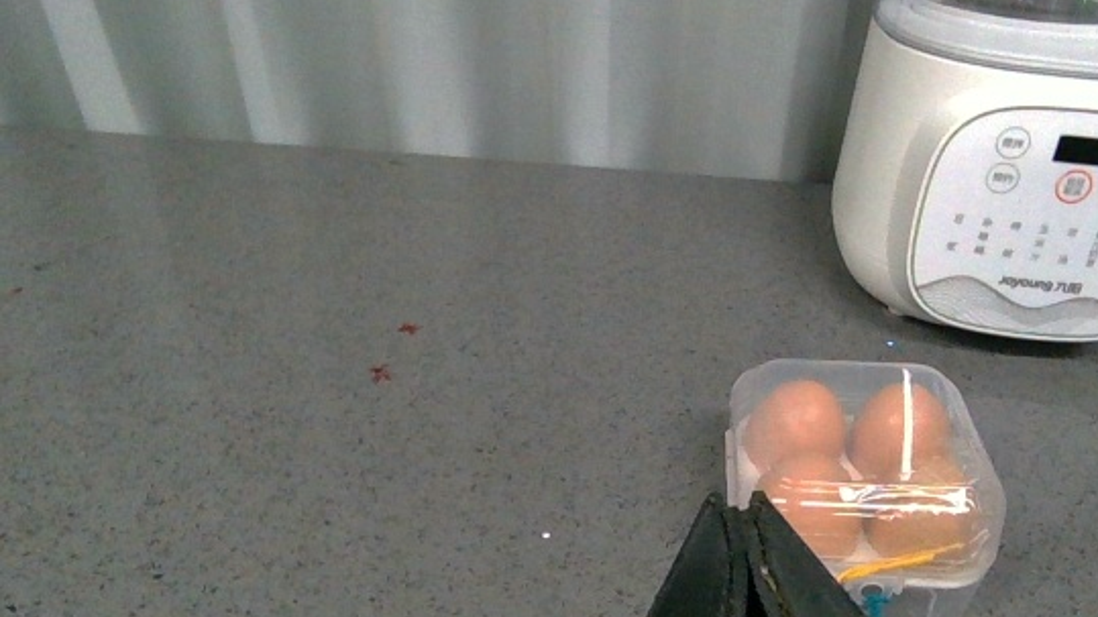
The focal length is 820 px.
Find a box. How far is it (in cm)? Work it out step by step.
Position in the image: (866, 453)
Opposite edges: (752, 371), (991, 565)
Span in the image = √((991 - 752)² + (565 - 371)²) = 308 px
Actual span ≈ 11.8 cm
Distance = focal length × actual span / span in the image = 820 × 11.8 / 308 = 31.4 cm
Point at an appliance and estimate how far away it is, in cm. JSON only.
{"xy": [1056, 80], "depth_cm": 40.5}
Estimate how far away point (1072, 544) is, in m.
0.359
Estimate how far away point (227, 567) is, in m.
0.320
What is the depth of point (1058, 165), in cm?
41.3
